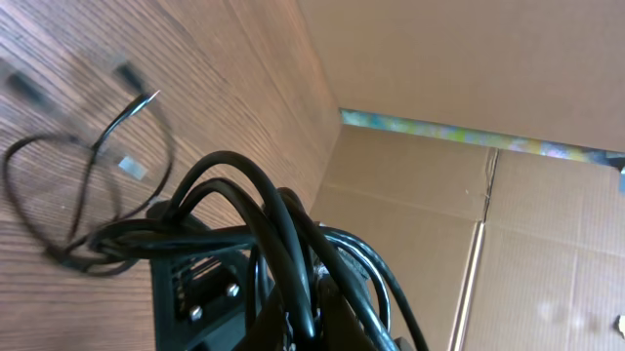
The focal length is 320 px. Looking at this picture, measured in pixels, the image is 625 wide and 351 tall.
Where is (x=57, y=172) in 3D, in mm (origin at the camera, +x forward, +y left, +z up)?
(316, 258, 4)

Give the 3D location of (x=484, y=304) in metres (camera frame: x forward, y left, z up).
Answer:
(0.703, -0.382, -0.288)

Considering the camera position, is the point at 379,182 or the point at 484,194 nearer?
the point at 484,194

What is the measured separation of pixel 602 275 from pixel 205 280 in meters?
0.840

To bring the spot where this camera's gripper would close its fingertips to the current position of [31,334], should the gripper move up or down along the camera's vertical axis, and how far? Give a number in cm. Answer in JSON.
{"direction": "down", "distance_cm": 13.1}

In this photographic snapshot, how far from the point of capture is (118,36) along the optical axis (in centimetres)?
34.3

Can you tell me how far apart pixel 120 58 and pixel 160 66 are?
0.170 feet

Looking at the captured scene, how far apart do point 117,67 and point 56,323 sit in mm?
290

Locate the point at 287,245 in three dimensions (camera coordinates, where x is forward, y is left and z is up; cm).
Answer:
(8.6, 0.7, -1.9)

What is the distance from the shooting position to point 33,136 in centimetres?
29.3

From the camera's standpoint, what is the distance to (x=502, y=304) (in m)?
0.693

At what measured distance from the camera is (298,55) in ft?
2.233

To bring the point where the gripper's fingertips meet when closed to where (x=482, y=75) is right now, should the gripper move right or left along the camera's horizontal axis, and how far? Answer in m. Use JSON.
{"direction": "right", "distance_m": 0.347}

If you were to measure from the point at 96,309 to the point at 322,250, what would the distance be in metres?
0.422

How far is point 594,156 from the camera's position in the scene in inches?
29.44

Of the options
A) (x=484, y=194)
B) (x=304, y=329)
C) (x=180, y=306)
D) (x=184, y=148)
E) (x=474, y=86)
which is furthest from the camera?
(x=484, y=194)

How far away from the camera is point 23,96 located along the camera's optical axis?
0.921 feet

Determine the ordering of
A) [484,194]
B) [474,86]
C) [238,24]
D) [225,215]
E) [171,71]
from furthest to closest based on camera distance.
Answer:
[484,194] > [474,86] > [225,215] > [238,24] > [171,71]

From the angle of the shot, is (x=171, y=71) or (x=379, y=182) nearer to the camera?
(x=171, y=71)

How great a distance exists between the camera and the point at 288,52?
64.3 centimetres

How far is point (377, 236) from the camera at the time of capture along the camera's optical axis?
0.835 m

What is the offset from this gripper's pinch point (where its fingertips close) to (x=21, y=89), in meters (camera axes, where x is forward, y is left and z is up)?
(0.184, 0.258, 0.111)

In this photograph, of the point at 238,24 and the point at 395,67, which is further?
the point at 395,67

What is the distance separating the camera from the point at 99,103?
1.109 feet

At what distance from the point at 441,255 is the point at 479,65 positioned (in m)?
0.438

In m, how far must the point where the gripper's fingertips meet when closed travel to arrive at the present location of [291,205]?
0.026

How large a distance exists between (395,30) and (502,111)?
0.320m
